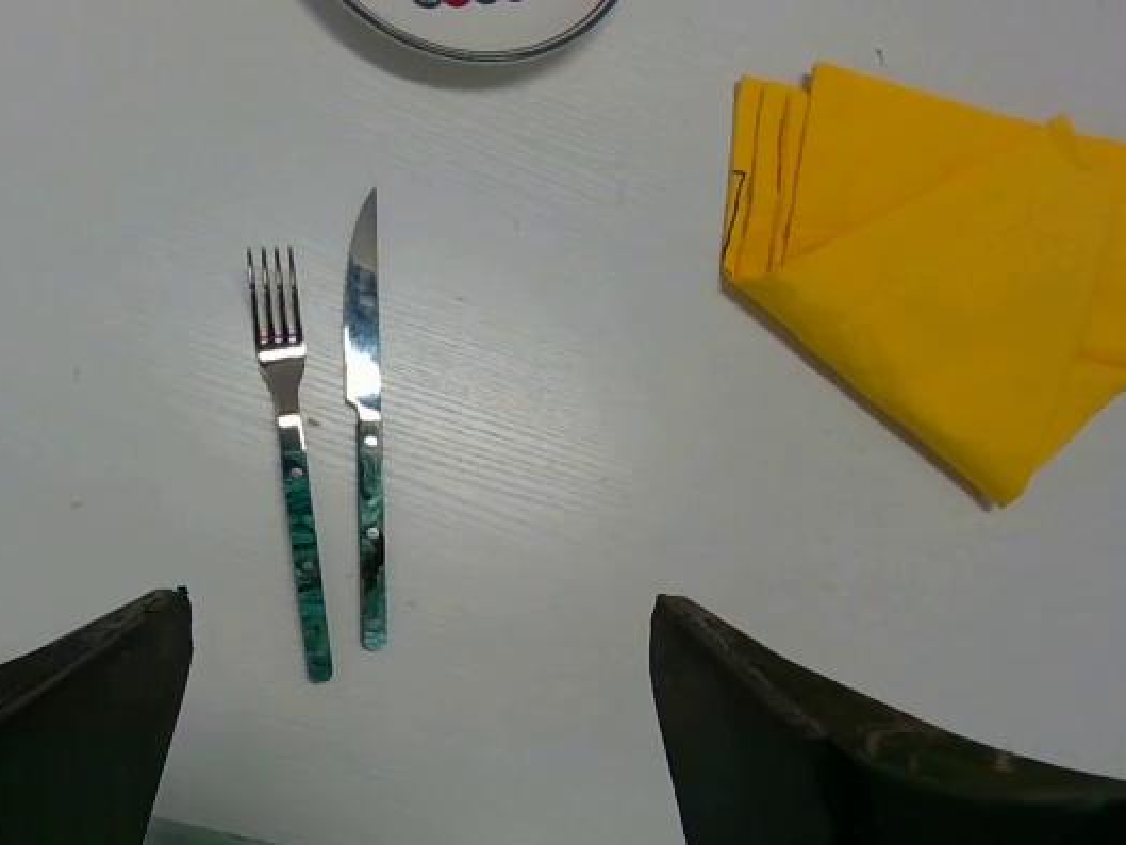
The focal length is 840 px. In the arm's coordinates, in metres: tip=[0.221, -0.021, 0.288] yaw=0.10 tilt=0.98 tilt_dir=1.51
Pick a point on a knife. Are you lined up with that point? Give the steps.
Knife: pixel (360, 286)
Going straight down, the gripper lands at: (307, 592)
Error right in the image ≈ 0.025 m
Error up in the image ≈ 0.157 m
Image right, in the arm's axes = (cos(yaw), sin(yaw)) = (cos(0.10), sin(0.10)) = (0.995, 0.100)
Image up, in the arm's axes = (-sin(yaw), cos(yaw)) = (-0.100, 0.995)
Move = error right × image right + error up × image up = 0.025 × (0.995, 0.100) + 0.157 × (-0.100, 0.995) = (0.009, 0.159) m
New position = tip + move = (0.221, -0.021) + (0.009, 0.159) = (0.230, 0.138) m
Length of the move = √(0.009² + 0.159²) = 0.159 m
Lined up (within 0.02 m)? 0.159 ≥ 0.02, so no
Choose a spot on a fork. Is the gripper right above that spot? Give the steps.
Fork: pixel (275, 299)
Going straight down, the gripper lands at: (307, 592)
Error right in the image ≈ -0.018 m
Error up in the image ≈ 0.148 m
Image right, in the arm's axes = (cos(yaw), sin(yaw)) = (cos(0.10), sin(0.10)) = (0.995, 0.100)
Image up, in the arm's axes = (-sin(yaw), cos(yaw)) = (-0.100, 0.995)
Move = error right × image right + error up × image up = -0.018 × (0.995, 0.100) + 0.148 × (-0.100, 0.995) = (-0.033, 0.145) m
New position = tip + move = (0.221, -0.021) + (-0.033, 0.145) = (0.188, 0.124) m
Length of the move = √((-0.033)² + 0.145²) = 0.149 m
Lined up (within 0.02 m)? 0.149 ≥ 0.02, so no
